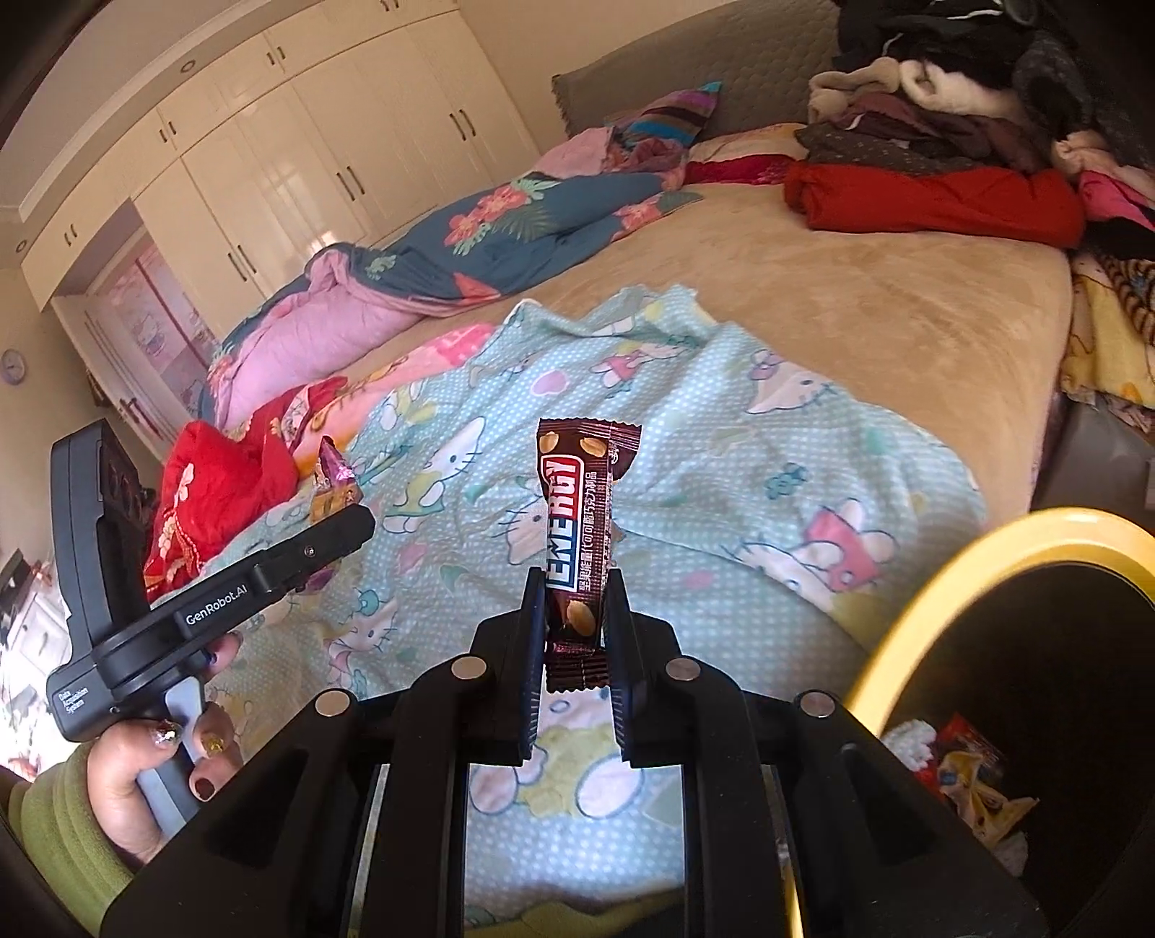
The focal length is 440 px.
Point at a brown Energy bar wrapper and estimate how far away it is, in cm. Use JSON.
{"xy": [583, 457], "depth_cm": 12.9}
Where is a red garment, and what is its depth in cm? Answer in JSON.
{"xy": [759, 167], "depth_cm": 84.8}
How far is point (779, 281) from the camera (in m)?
0.45
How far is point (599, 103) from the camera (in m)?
1.47
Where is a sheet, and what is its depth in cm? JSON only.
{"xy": [779, 509], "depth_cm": 22.9}
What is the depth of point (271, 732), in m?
0.26
